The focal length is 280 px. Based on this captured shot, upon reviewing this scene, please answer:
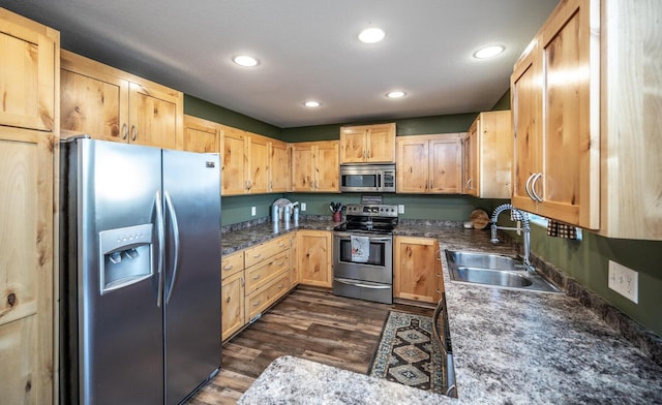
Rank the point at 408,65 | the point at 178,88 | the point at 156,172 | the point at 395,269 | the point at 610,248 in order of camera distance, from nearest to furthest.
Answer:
1. the point at 610,248
2. the point at 156,172
3. the point at 408,65
4. the point at 178,88
5. the point at 395,269

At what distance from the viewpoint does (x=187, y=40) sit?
5.86ft

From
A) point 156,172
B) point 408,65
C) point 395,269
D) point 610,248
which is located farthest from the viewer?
point 395,269

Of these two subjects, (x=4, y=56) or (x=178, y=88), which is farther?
(x=178, y=88)

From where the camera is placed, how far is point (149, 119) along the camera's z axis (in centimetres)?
201

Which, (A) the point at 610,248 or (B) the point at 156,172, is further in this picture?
(B) the point at 156,172

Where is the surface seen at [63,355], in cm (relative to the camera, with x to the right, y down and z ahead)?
(-133, 77, 138)

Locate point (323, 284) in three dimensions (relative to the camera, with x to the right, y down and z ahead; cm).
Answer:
(-10, 111, 374)

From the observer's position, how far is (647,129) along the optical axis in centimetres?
63

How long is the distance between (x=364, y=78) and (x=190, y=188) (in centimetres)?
168

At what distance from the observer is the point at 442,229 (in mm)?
3512

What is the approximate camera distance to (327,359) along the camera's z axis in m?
2.32

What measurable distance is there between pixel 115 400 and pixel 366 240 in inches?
103

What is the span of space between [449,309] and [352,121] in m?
3.23

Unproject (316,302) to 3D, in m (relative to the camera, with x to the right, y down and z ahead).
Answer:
(-0.19, 1.24, 3.43)

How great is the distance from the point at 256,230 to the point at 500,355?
2.91 meters

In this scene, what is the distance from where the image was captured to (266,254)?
3.08 metres

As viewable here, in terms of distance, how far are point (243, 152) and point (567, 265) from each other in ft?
9.91

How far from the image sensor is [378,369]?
2.18 metres

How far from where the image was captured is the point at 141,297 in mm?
1548

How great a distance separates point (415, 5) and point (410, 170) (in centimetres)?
236

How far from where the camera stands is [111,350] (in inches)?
55.6

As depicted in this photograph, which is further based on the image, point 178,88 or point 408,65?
point 178,88
